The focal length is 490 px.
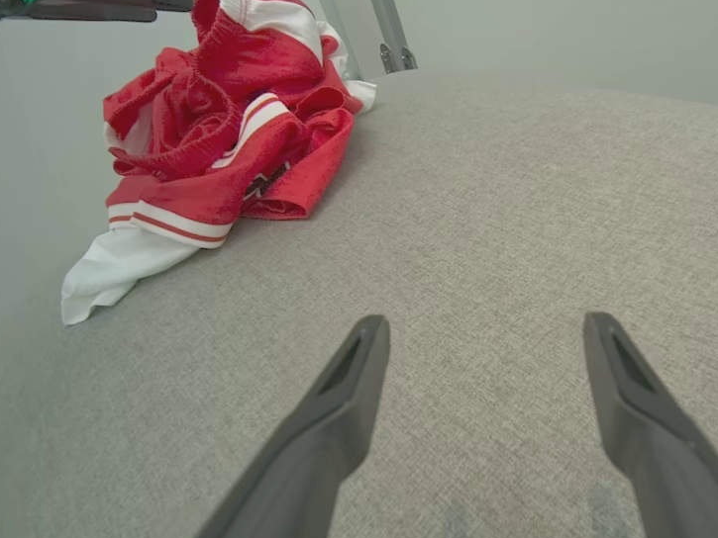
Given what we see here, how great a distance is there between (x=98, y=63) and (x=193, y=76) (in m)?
0.472

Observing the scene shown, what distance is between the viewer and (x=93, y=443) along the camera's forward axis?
276mm

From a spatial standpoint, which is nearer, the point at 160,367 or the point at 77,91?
the point at 160,367

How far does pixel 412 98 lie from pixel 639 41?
0.373m

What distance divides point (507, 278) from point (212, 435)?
153 mm

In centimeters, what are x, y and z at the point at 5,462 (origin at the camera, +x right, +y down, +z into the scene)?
(-19.8, 11.1, 31.3)

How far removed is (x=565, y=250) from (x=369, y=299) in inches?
3.99

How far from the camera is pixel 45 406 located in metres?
0.324

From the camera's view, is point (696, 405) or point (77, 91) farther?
point (77, 91)

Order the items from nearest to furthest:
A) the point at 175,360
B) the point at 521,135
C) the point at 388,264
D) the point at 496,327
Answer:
1. the point at 496,327
2. the point at 388,264
3. the point at 175,360
4. the point at 521,135

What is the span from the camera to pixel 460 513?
157mm

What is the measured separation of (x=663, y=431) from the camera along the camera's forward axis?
0.219ft

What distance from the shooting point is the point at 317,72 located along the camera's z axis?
1.271ft

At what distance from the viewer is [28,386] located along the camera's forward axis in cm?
35.1

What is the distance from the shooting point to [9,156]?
0.727 metres

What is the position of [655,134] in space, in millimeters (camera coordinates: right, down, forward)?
(182, -85, 275)

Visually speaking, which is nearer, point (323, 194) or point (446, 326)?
point (446, 326)

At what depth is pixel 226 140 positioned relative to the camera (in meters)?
0.366

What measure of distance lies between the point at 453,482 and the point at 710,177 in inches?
8.06

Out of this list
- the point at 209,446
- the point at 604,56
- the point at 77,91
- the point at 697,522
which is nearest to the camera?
the point at 697,522

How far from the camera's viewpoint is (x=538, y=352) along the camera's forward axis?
0.187 meters

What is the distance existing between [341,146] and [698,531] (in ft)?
1.066

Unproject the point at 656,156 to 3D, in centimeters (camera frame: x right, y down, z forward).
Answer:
(16.9, -6.6, 25.5)
